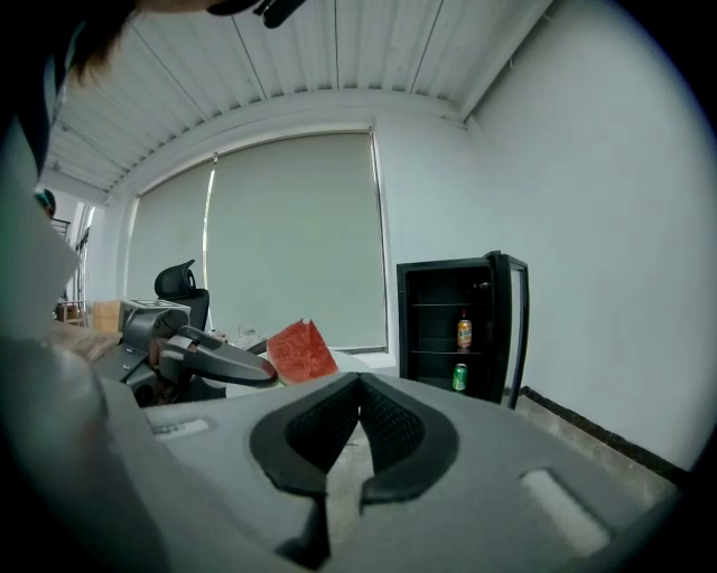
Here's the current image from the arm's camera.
Q: What depth would a depth sensor at the camera report for the spot at pixel (477, 225)?
A: Roughly 118.2 cm from the viewpoint.
Q: Guess how far the spot at pixel (285, 293) is from the lens.
A: Close to 131.9 cm.
Q: Do you think the spot at pixel (478, 189) or the spot at pixel (424, 338) is closer to the camera?
A: I'd say the spot at pixel (424, 338).
Q: Tell me the distance between the camera and the spot at pixel (478, 218).
A: The spot at pixel (478, 218) sits about 118.5 cm away.
Q: Is the spot at pixel (431, 171) nearer than 60 cm to the camera or not?
A: No.
